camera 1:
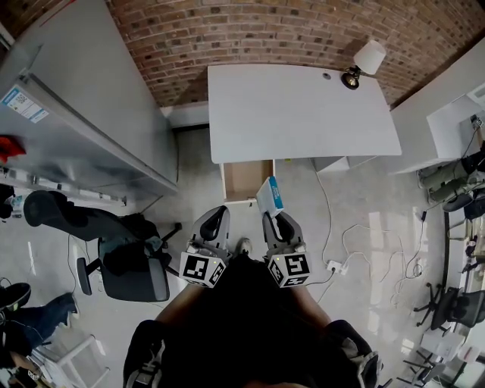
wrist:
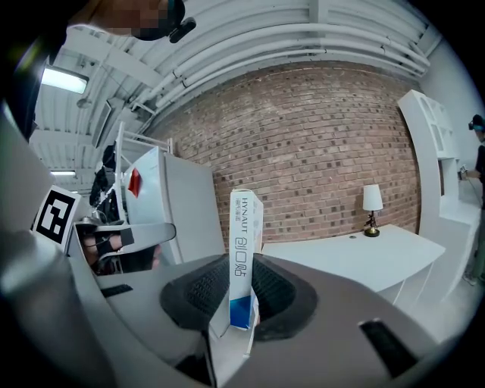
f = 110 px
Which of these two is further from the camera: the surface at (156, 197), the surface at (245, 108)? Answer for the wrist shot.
the surface at (245, 108)
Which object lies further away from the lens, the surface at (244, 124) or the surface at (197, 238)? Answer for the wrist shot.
the surface at (244, 124)
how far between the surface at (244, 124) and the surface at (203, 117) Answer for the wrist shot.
50.2 centimeters
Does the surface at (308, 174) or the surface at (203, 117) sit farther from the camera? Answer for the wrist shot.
the surface at (203, 117)
